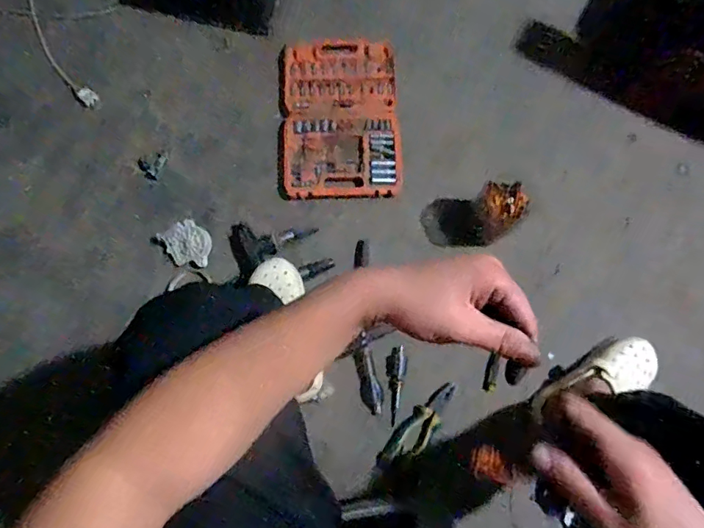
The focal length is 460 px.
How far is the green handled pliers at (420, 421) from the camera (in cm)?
88.1
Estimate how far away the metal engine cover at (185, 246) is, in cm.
96.2
